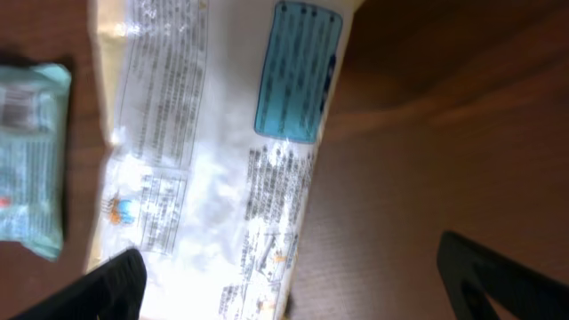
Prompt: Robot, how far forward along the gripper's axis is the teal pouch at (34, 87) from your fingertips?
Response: About 10 centimetres.

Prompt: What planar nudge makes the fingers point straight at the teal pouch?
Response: Move 15 centimetres to the left and 4 centimetres up.

